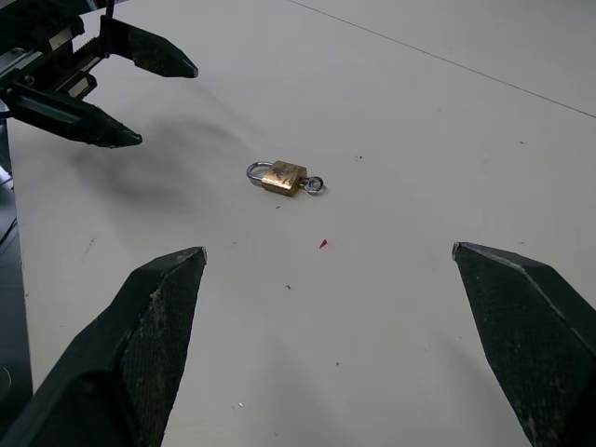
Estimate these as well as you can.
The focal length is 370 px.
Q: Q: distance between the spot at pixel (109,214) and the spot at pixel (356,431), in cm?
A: 20.6 centimetres
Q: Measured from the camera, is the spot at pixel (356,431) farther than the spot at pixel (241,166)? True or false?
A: False
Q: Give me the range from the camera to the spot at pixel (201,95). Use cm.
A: 33.9 centimetres
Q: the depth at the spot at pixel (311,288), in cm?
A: 19.3 centimetres
